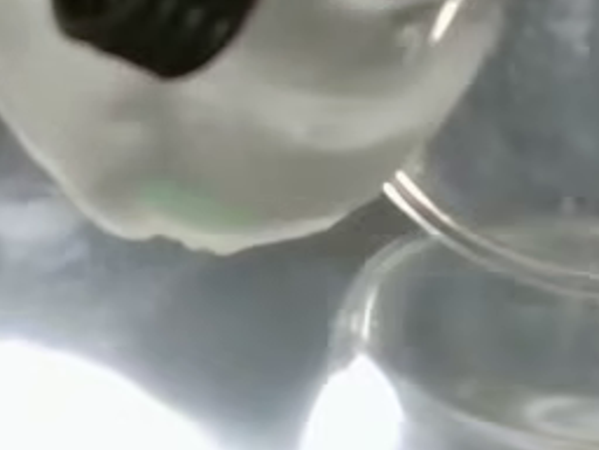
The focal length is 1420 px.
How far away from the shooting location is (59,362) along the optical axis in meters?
0.244

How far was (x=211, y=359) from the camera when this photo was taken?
0.802 feet

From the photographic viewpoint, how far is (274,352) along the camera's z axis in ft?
0.806

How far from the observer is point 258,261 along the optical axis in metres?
0.261

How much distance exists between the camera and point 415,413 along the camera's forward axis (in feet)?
0.774

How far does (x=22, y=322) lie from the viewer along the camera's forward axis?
0.824 feet

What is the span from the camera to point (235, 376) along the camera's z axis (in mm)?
242
